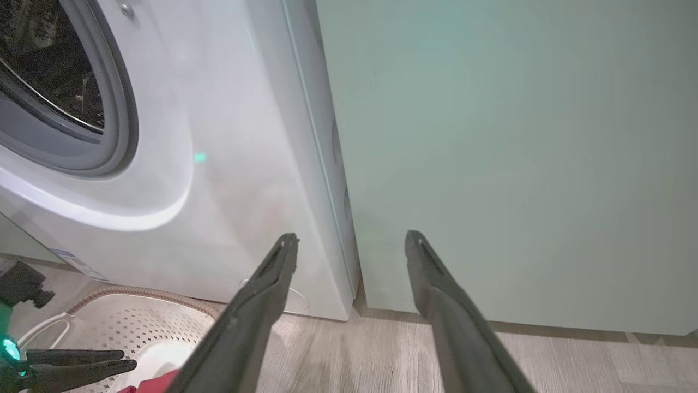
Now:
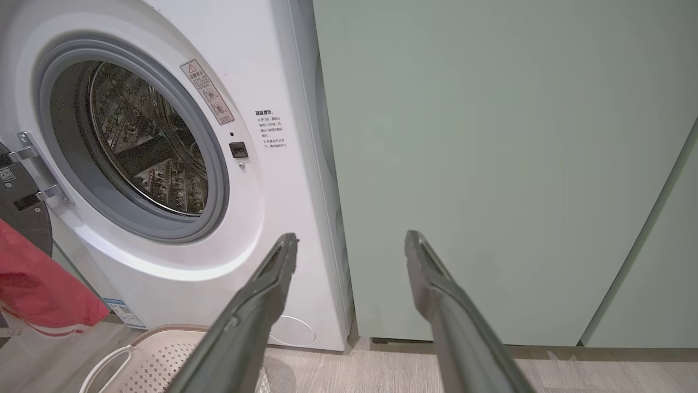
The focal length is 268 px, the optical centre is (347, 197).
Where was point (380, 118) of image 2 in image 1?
out of view
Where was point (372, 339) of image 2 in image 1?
[384, 309]
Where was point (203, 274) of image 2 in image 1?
[140, 222]
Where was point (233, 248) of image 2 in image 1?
[166, 185]
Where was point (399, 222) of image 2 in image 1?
[458, 133]
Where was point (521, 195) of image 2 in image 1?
out of view
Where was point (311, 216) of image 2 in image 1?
[271, 123]
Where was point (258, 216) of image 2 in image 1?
[181, 126]
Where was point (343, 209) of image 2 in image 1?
[336, 103]
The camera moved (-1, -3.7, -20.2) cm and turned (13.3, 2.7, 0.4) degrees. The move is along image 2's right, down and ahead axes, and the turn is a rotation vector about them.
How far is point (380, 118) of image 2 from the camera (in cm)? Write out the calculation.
Match in image 1: out of view, so can't triangulate
Depth by eye ≈ 31.6 cm
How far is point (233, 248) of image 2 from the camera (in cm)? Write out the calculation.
Match in image 1: (166, 185)
Lens distortion: small
Without the rotation = (166, 185) rotated by (-13.3, -2.7, -0.4) degrees = (144, 250)
Parallax in x = 144 − 233 = -89 px
Pixels from centre = 144 − 347 = -203 px
Depth = (focal length × move right − pixels from centre × move ahead) / parallax = (268 × (-1) − (-203) × (-20.2)) / (-89) = (-268 − 4100.6) / (-89) = -4368.6 / (-89) = 49.1 cm
